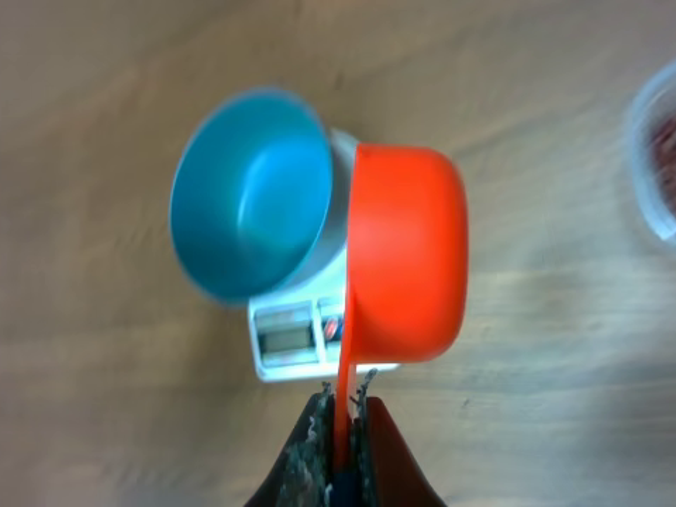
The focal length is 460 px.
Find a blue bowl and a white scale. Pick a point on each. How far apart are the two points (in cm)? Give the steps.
Blue bowl: pixel (251, 192), depth ≈ 43.1 cm
White scale: pixel (295, 316), depth ≈ 41.5 cm
Difference across the image ≈ 12.2 cm
Depth difference = 43.1 - 41.5 = 1.6 cm
Total distance = sqrt(difference across the image^2 + depth difference^2) = sqrt(12.2^2 + 1.6^2) = 12.3 cm
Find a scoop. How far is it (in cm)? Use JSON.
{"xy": [407, 244], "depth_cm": 8.9}
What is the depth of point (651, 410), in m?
0.295
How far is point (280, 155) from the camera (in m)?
0.415
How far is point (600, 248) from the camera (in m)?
0.322
